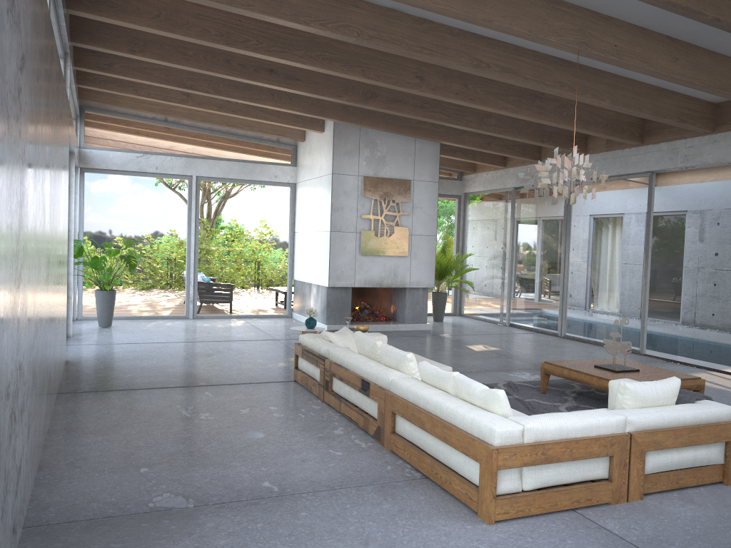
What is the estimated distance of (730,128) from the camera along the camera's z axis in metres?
8.08

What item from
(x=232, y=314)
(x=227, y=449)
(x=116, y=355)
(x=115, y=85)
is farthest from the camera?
(x=232, y=314)

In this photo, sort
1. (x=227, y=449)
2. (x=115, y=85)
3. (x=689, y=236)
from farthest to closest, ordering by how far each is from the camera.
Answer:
1. (x=689, y=236)
2. (x=115, y=85)
3. (x=227, y=449)

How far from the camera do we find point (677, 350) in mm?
10469

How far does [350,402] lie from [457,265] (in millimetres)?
7987

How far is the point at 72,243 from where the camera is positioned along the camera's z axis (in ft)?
30.3

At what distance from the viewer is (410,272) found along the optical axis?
1131 centimetres

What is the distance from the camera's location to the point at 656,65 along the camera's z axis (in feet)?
20.6

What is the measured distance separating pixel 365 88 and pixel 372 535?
6.85 metres

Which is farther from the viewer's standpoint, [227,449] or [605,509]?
[227,449]

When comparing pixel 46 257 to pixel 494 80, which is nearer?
pixel 46 257

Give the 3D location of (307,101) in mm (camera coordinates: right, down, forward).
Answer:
(-898, -2660, 9769)

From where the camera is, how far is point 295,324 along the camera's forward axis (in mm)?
11650

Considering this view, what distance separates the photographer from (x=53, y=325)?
530cm

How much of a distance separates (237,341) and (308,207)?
11.1ft

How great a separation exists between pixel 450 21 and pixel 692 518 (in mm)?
5095

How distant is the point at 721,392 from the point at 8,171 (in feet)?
23.8

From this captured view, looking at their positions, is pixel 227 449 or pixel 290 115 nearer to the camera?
pixel 227 449

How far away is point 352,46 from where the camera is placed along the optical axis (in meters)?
7.52

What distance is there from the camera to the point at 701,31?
615 cm

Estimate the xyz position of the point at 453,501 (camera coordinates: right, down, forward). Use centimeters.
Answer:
(52, 134, 373)

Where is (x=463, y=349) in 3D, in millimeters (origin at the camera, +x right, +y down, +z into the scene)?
(1451, 1124, 9361)

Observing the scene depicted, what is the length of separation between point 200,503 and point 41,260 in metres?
1.83
